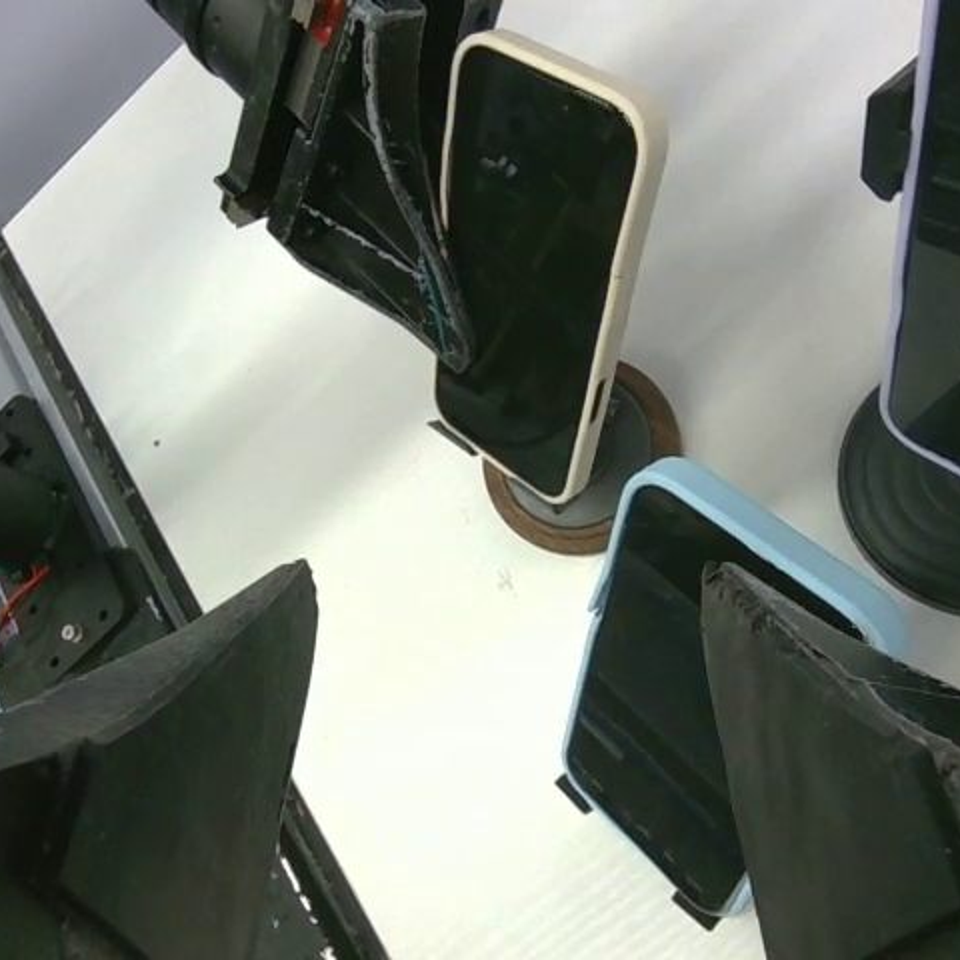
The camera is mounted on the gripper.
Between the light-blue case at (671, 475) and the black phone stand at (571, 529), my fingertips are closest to the light-blue case.
